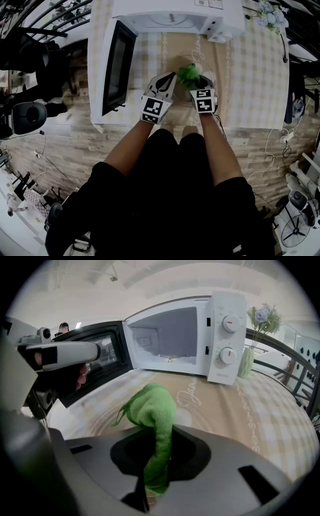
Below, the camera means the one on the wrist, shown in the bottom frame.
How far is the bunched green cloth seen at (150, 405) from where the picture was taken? About 99 mm.
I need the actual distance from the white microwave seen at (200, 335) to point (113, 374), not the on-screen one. About 366 mm.
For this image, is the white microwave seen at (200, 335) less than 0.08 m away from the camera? No.
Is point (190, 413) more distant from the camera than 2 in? Yes.
